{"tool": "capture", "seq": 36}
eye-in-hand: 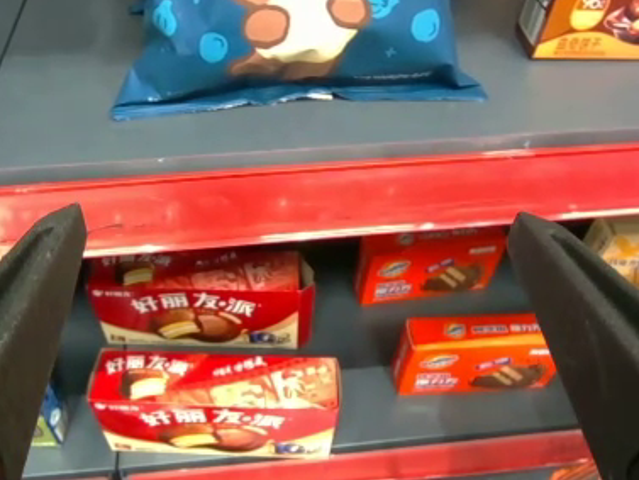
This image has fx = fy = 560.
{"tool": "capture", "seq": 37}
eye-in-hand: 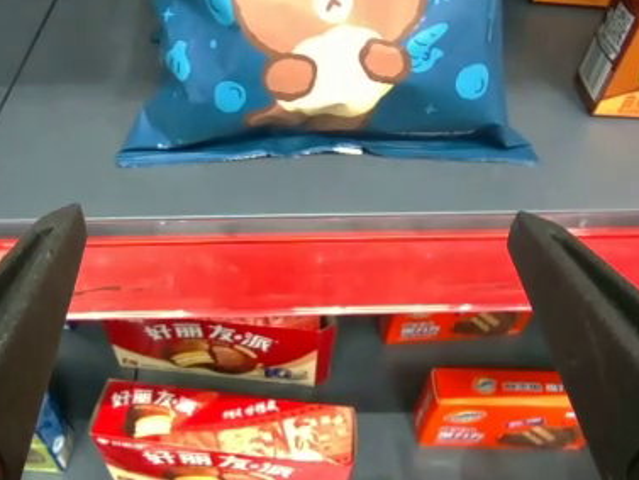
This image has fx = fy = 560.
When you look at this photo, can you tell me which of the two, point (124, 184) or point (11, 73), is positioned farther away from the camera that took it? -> Point (11, 73)
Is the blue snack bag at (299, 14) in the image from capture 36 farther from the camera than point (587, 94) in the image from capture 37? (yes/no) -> No
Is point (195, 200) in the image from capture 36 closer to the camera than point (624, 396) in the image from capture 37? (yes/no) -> No
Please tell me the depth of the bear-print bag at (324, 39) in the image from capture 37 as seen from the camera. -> 219 mm
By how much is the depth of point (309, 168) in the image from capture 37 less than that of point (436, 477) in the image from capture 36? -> 360 mm
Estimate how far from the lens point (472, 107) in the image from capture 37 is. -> 249 mm
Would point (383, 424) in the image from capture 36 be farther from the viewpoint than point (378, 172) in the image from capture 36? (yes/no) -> Yes
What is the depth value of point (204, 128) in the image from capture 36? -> 278 mm
